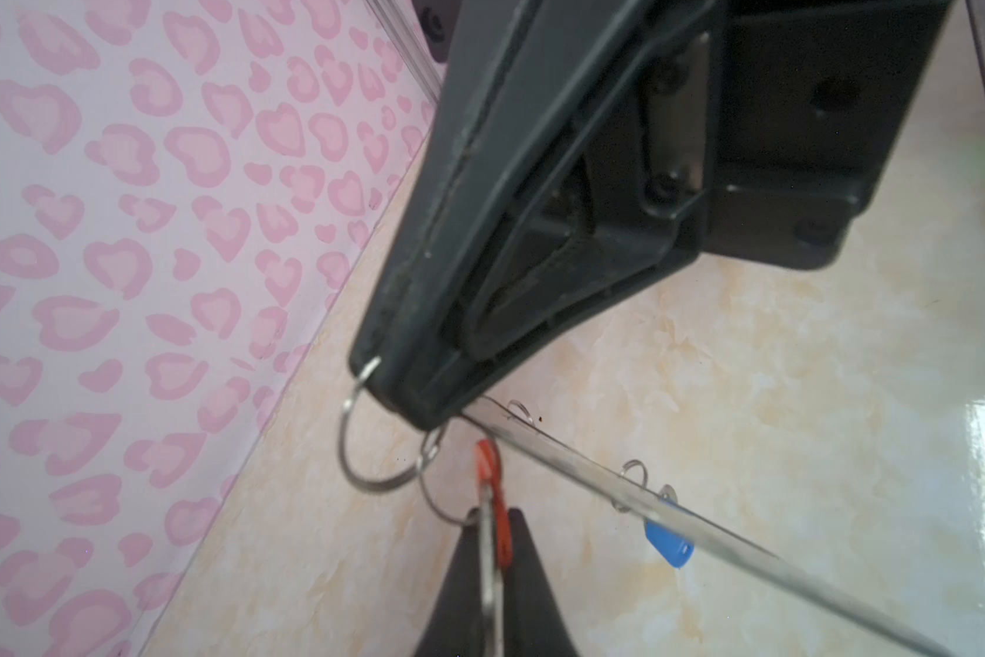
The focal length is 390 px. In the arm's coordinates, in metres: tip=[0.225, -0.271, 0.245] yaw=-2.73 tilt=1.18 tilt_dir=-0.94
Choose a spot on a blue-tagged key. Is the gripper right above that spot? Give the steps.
Blue-tagged key: pixel (673, 545)
Spot straight below the gripper: (657, 593)
Offset right in the image ≈ 0.016 m
Offset up in the image ≈ 0.025 m
Image right, in the arm's axes = (cos(yaw), sin(yaw)) = (cos(-2.73), sin(-2.73)) = (-0.916, -0.400)
Image up, in the arm's axes = (-sin(yaw), cos(yaw)) = (0.400, -0.916)
Move = offset right * image right + offset up * image up = 0.016 * (-0.916, -0.400) + 0.025 * (0.400, -0.916) = (-0.005, -0.029) m
New position = tip + move = (0.225, -0.271) + (-0.005, -0.029) = (0.220, -0.300) m
Distance to move = sqrt((-0.005)^2 + (-0.029)^2) = 0.029 m
Lined up (within 0.02 m)? 0.029 >= 0.02, so no
